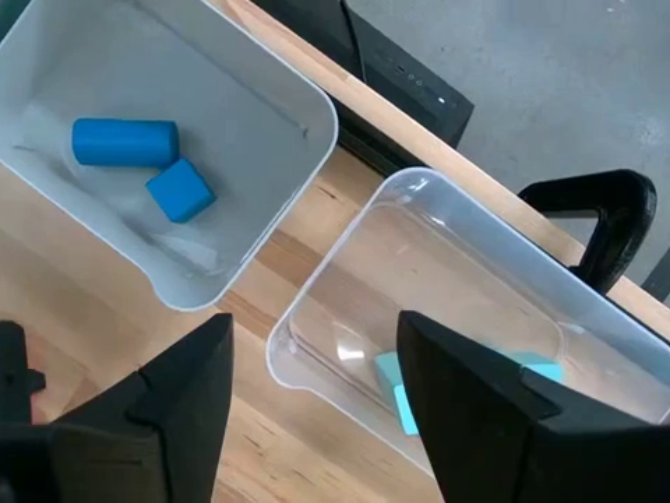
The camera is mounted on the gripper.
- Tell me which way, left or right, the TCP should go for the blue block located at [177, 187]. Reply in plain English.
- The answer is left.
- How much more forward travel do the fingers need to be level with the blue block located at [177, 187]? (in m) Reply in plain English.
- 0.189 meters or so.
